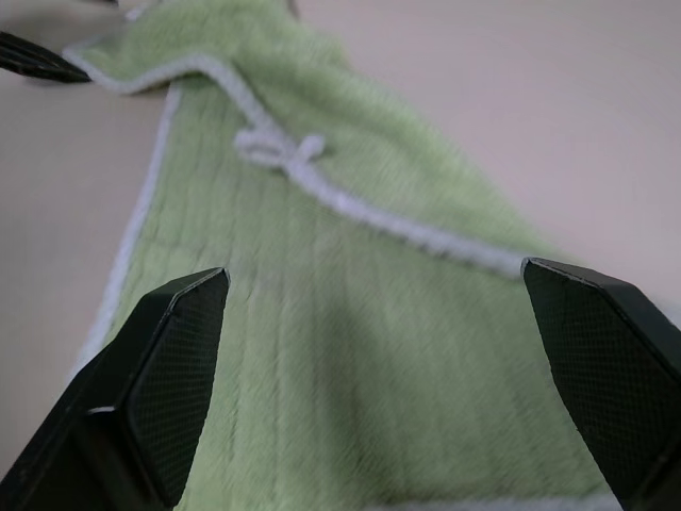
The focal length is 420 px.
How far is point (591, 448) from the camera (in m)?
0.07
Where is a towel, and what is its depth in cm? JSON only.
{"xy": [384, 375], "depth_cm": 14.0}
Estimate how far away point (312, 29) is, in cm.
28.5
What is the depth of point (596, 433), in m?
0.07
